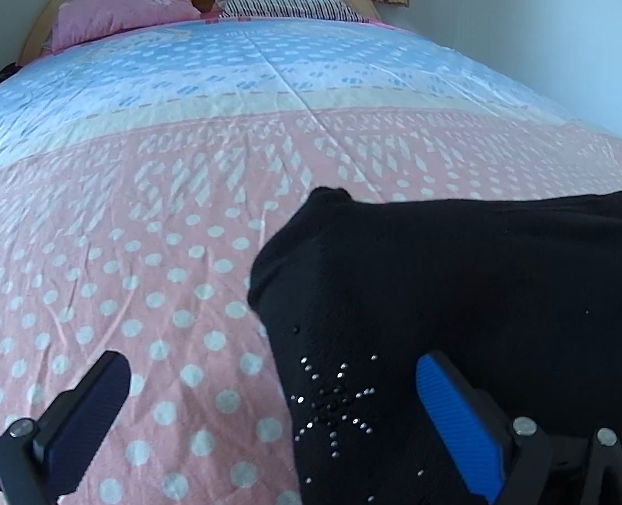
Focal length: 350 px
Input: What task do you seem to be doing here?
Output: It looks like I am handling a piece of clothing on a bed, perhaps to fold or move it.
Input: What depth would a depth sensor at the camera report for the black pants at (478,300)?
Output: 11.7 cm
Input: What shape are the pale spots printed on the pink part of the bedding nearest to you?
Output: The pale spots are round.
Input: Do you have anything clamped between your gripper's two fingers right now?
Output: No, the fingers are wide open and nothing is clamped between them, though the right one is over or against the black fabric.
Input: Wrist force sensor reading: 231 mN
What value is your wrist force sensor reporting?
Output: 231 mN
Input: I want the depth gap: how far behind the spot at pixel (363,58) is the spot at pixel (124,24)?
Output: 32.7 cm
